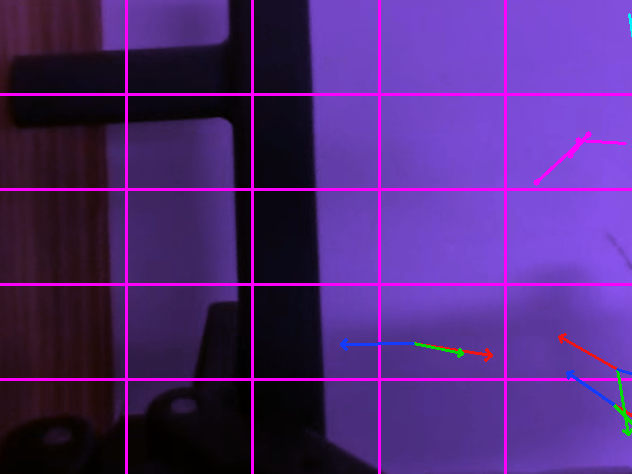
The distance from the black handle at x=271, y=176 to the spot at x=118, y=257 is three inches.
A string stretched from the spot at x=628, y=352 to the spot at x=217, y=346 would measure four inches.
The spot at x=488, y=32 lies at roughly nine inches from the camera.
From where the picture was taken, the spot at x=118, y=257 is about nine inches away.
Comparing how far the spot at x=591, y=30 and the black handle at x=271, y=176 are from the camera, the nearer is the black handle at x=271, y=176.
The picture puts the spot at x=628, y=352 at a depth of nine inches.
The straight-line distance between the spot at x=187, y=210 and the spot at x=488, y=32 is three inches.
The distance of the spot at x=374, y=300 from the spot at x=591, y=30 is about three inches.
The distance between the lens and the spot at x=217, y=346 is seven inches.
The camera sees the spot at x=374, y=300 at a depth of nine inches.
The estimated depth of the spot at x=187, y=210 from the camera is nine inches.
